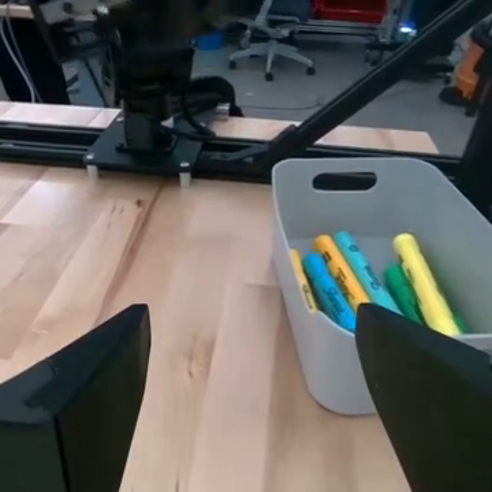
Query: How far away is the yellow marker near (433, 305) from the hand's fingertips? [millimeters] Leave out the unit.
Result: 245
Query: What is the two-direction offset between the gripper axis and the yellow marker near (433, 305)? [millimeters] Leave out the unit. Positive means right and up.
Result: 141, -86
